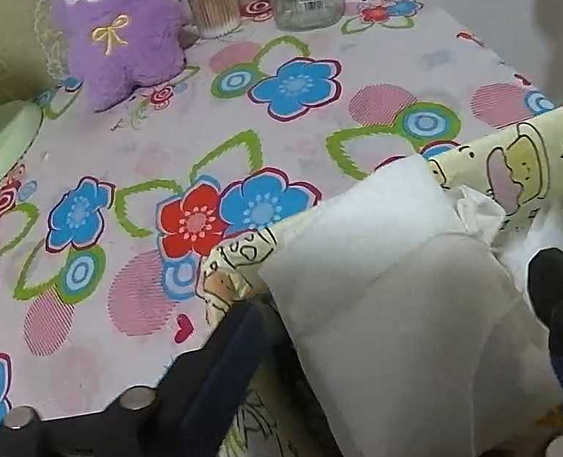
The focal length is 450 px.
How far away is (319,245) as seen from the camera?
0.441ft

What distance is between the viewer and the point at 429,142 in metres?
0.30

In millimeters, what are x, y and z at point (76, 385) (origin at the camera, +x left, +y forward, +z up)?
(139, 261, -101)

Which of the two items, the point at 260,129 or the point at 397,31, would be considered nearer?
the point at 260,129

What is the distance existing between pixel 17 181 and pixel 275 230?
0.40 meters

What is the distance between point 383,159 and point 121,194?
0.21m

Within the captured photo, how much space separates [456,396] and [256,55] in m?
0.41

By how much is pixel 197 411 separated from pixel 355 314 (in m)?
0.06

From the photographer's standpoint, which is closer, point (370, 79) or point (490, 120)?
point (490, 120)

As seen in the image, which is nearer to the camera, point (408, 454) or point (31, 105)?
point (408, 454)

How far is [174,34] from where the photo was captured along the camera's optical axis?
44.5cm

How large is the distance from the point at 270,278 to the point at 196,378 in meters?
0.06

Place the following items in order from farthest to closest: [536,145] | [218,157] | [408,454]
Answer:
[218,157]
[536,145]
[408,454]

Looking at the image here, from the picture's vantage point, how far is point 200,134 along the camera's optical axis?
1.237 ft

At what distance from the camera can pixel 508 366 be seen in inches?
4.12

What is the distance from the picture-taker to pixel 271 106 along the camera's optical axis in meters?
0.37

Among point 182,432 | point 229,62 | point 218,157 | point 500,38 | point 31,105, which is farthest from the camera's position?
point 500,38

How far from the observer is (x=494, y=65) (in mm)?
337

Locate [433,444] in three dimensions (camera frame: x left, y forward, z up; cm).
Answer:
(-3.5, 10.0, -5.5)

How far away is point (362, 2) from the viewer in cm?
46.3

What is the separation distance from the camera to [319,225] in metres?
0.14

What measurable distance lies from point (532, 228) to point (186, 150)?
275mm

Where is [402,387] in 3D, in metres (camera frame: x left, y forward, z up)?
(-0.028, 0.106, -0.041)
